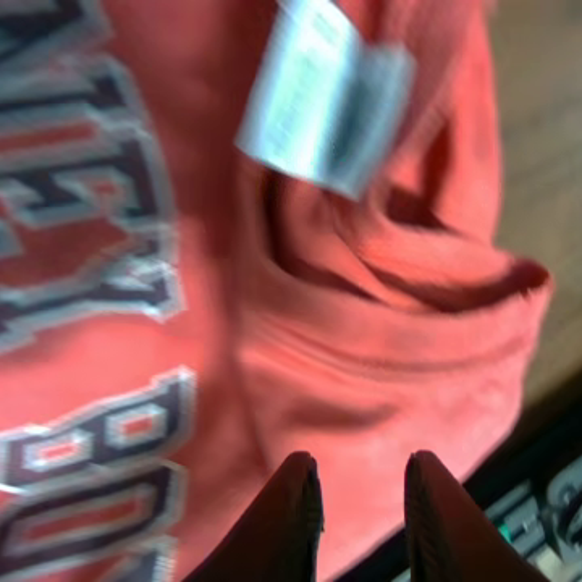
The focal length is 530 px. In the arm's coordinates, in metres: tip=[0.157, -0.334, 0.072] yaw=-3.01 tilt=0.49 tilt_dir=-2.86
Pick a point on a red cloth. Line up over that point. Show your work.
Red cloth: at (320, 332)
Spot straight below the gripper: (255, 338)
Gap right in the image ≈ 0.017 m
Gap up in the image ≈ 0.001 m
Image right, in the arm's axes = (cos(yaw), sin(yaw)) = (cos(-3.01), sin(-3.01)) = (-0.991, -0.131)
Image up, in the arm's axes = (-sin(yaw), cos(yaw)) = (0.131, -0.991)
Move = gap right · image right + gap up · image up = 0.017 · (-0.991, -0.131) + 0.001 · (0.131, -0.991) = (-0.017, -0.003) m
Target = tip + move = (0.157, -0.334) + (-0.017, -0.003) = (0.140, -0.337) m
Distance to move = √((-0.017)² + (-0.003)²) = 0.017 m
Lined up to begin with (within 0.02 m)? 0.017 < 0.02, so yes
